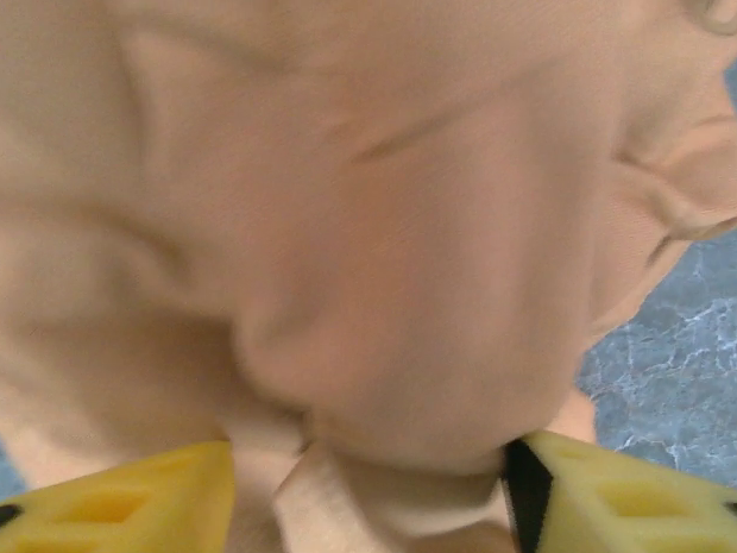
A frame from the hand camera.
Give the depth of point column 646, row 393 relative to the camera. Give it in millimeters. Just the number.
142

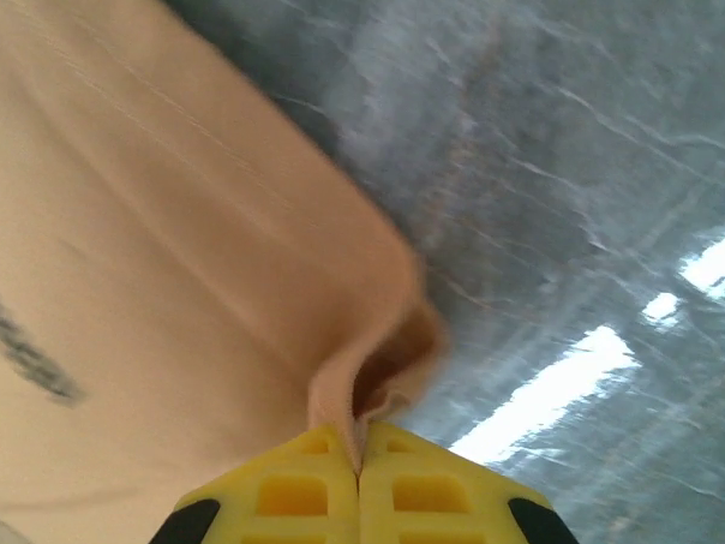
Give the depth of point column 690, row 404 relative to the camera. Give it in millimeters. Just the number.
102

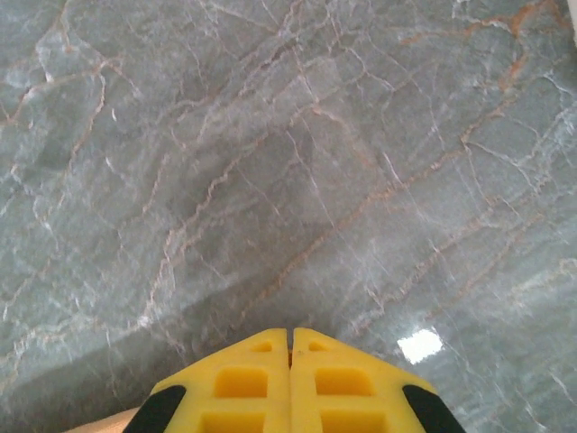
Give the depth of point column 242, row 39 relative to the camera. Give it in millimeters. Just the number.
104

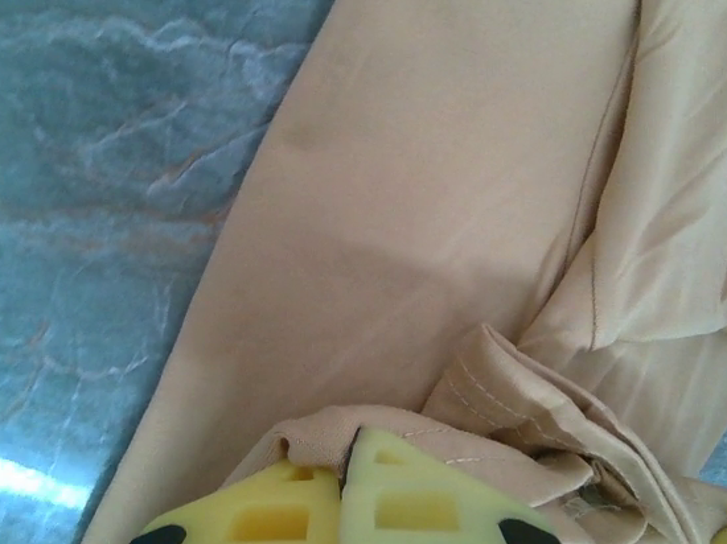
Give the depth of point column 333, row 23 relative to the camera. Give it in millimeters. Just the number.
108

